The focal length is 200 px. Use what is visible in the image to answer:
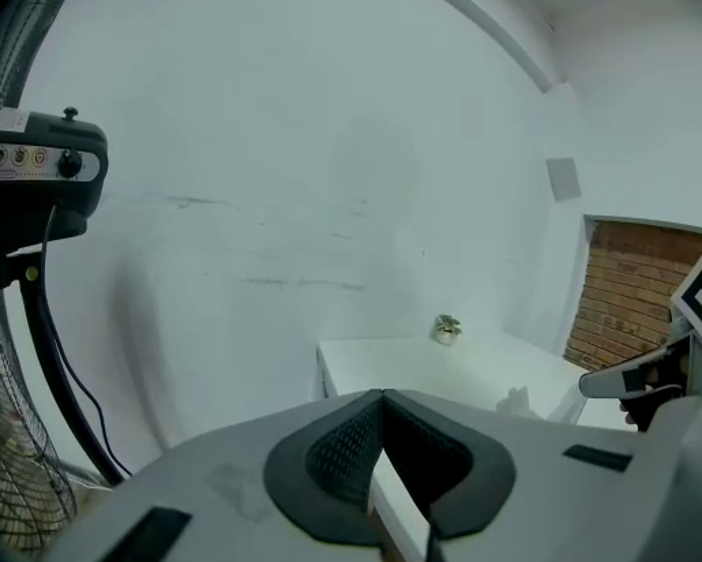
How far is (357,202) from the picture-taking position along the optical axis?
0.452 m

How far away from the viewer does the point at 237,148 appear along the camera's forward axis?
354mm

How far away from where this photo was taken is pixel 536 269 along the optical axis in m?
0.748

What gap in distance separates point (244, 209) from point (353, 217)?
0.228m

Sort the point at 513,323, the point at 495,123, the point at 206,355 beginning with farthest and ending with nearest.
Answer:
the point at 513,323 → the point at 495,123 → the point at 206,355

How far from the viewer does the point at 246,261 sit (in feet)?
1.316

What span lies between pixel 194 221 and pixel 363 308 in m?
0.413

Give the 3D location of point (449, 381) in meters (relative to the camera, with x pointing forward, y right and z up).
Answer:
(0.368, 0.200, -0.208)

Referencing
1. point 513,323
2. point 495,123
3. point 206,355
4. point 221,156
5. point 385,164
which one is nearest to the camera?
point 221,156

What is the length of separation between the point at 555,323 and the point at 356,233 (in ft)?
3.307

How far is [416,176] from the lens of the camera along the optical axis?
19.04 inches

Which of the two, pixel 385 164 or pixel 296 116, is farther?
pixel 385 164

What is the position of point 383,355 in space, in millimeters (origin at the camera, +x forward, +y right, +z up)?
(451, 73, -172)

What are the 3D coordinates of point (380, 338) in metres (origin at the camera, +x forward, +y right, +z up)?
(0.533, 0.079, -0.156)

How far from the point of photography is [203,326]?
389 mm

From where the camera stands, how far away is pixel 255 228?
15.60 inches

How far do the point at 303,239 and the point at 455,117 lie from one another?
22.56 inches

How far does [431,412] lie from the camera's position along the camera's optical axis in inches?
2.96

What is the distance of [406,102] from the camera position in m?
0.432

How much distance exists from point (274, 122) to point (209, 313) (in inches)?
16.28

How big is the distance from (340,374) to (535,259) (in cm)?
97.7

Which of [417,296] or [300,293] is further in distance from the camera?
[417,296]

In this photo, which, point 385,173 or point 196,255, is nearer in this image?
point 196,255
